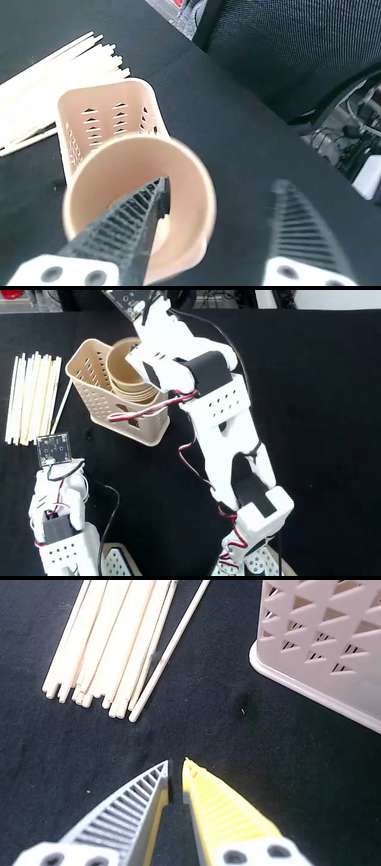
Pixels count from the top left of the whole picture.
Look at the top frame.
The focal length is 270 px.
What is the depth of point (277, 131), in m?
0.41
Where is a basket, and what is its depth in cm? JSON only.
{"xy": [101, 113], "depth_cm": 24.6}
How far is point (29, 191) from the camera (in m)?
0.32
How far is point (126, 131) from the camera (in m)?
0.28
